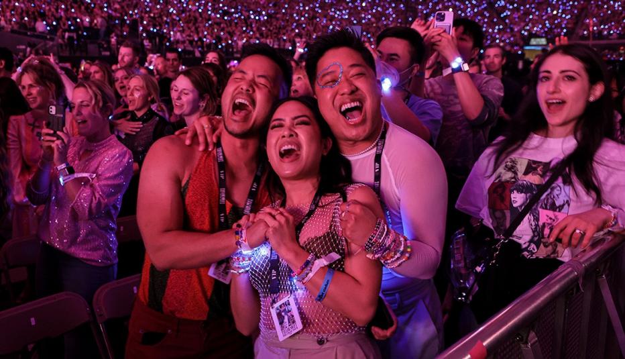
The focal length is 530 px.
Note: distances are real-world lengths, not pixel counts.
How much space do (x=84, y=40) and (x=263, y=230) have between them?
49.1 ft

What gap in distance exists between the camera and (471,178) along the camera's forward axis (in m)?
2.35

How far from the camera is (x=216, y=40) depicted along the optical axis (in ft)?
68.9

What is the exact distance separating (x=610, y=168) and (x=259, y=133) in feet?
4.35

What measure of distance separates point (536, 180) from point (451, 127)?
52.7 inches

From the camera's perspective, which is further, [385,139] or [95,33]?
[95,33]

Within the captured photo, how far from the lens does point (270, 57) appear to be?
2119mm

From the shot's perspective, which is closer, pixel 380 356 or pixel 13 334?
pixel 380 356

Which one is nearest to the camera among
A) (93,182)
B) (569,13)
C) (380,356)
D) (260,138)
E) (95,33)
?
(380,356)

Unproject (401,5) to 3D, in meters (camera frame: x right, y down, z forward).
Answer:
(4.59, -9.01, 27.31)

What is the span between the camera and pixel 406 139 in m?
1.82

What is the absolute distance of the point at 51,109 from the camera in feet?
8.83

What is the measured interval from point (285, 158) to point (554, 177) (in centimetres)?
104

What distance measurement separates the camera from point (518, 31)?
24781 millimetres

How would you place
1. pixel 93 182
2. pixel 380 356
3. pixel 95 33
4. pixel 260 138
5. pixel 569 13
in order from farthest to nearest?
pixel 569 13 → pixel 95 33 → pixel 93 182 → pixel 260 138 → pixel 380 356

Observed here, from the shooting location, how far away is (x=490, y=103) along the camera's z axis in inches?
122

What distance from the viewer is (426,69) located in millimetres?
4117

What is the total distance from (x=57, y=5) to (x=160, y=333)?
20343 millimetres

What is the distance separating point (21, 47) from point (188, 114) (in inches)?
412

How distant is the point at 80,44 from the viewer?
47.8 ft

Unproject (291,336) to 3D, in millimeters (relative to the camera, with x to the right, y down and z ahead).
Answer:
(-65, 481, 1620)

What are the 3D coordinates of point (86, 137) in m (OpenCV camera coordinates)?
(-1.24, -0.23, 2.89)

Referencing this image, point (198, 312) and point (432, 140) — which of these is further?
point (432, 140)
